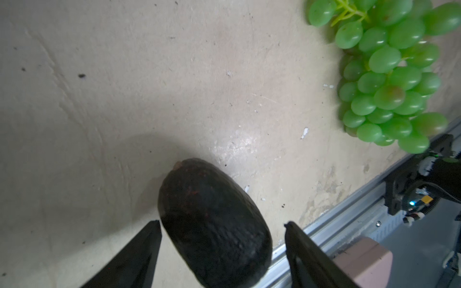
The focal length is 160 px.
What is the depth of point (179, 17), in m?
0.100
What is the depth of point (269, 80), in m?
0.132
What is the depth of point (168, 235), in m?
0.088
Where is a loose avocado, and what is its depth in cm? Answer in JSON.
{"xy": [214, 224], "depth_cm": 8.0}
